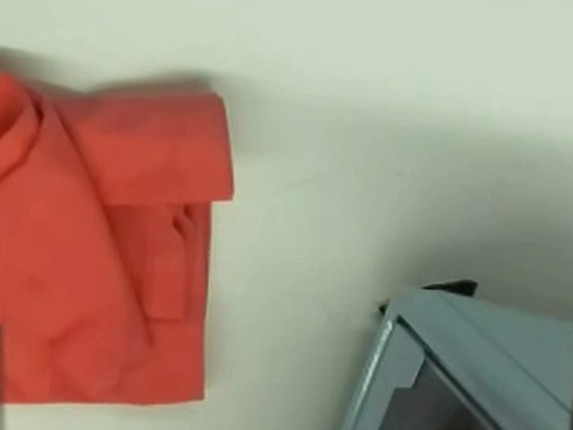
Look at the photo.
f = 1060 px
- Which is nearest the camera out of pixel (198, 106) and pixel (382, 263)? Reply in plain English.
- Between pixel (198, 106) and pixel (382, 263), the one that comes first in depth is pixel (198, 106).
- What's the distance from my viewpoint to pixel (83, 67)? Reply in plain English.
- Looking through the camera, pixel (83, 67) is about 432 mm away.
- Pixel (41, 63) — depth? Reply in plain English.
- The picture puts pixel (41, 63) at a depth of 427 mm.
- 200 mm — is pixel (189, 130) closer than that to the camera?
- No
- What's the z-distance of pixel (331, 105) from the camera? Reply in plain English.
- From the viewpoint of this photo, pixel (331, 105) is 466 mm away.
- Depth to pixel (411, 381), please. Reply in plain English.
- The picture puts pixel (411, 381) at a depth of 441 mm.
